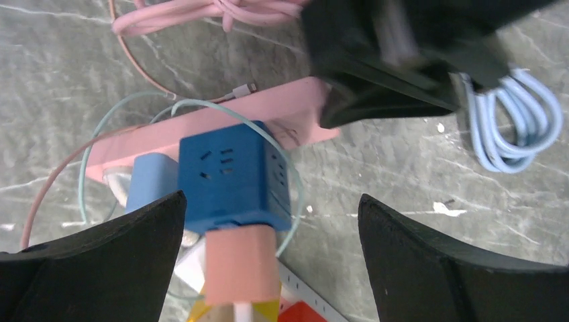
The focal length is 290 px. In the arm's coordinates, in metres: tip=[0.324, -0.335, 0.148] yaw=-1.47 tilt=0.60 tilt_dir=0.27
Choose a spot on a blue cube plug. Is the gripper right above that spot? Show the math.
Blue cube plug: at (231, 174)
Spot straight below the gripper: (276, 184)
Offset right in the image ≈ -0.027 m
Offset up in the image ≈ 0.005 m
Image right, in the arm's axes = (cos(yaw), sin(yaw)) = (cos(-1.47), sin(-1.47)) = (0.101, -0.995)
Image up, in the arm's axes = (-sin(yaw), cos(yaw)) = (0.995, 0.101)
Move = offset right × image right + offset up × image up = -0.027 × (0.101, -0.995) + 0.005 × (0.995, 0.101) = (0.002, 0.027) m
Goal = tip + move = (0.324, -0.335) + (0.002, 0.027) = (0.326, -0.308) m
Length of the move = √(0.002² + 0.027²) = 0.027 m
Lined up (within 0.02 m)? 0.027 ≥ 0.02, so no
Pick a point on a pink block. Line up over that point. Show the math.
Pink block: at (241, 264)
Spot straight below the gripper: (276, 184)
Offset right in the image ≈ -0.016 m
Offset up in the image ≈ -0.039 m
Image right, in the arm's axes = (cos(yaw), sin(yaw)) = (cos(-1.47), sin(-1.47)) = (0.101, -0.995)
Image up, in the arm's axes = (-sin(yaw), cos(yaw)) = (0.995, 0.101)
Move = offset right × image right + offset up × image up = -0.016 × (0.101, -0.995) + (-0.039) × (0.995, 0.101) = (-0.040, 0.012) m
Goal = tip + move = (0.324, -0.335) + (-0.040, 0.012) = (0.284, -0.323) m
Length of the move = √((-0.040)² + 0.012²) = 0.042 m
Already lined up (within 0.02 m)? 0.042 ≥ 0.02, so no
